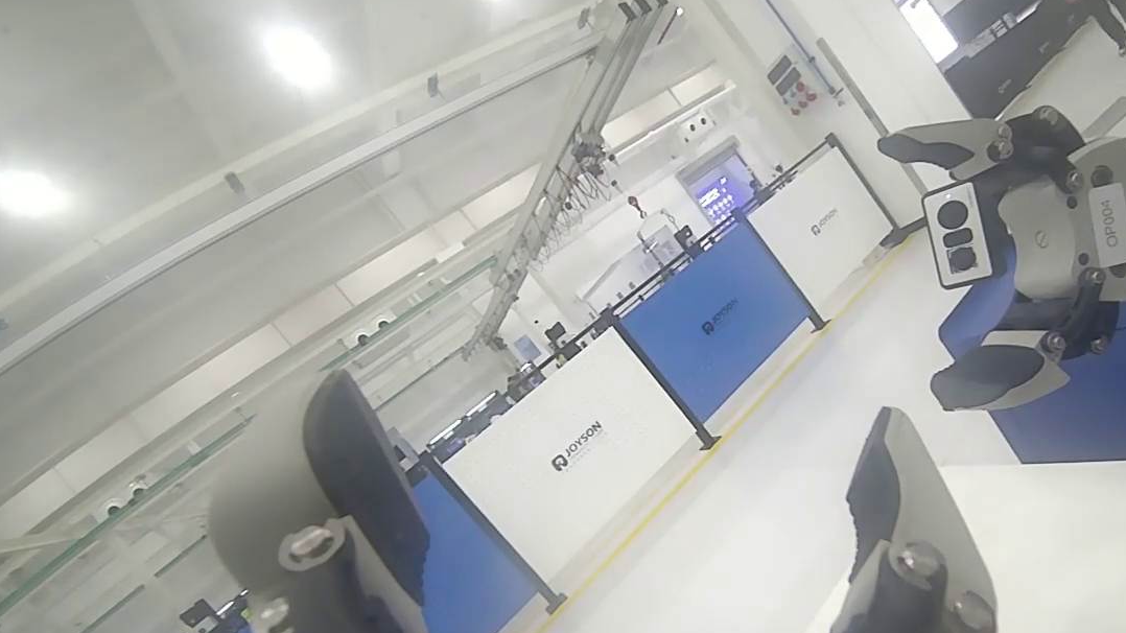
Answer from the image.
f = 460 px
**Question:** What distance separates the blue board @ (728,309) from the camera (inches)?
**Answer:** approximately 118.7 in

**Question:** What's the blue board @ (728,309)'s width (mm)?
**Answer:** approximately 785 mm

